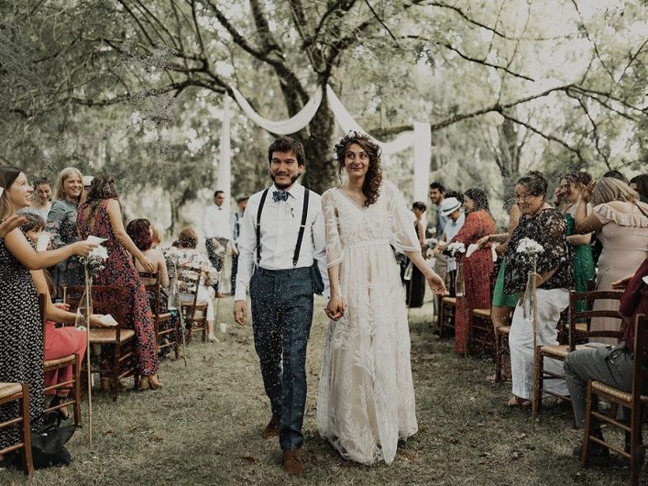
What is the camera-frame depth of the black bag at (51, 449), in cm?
433.2
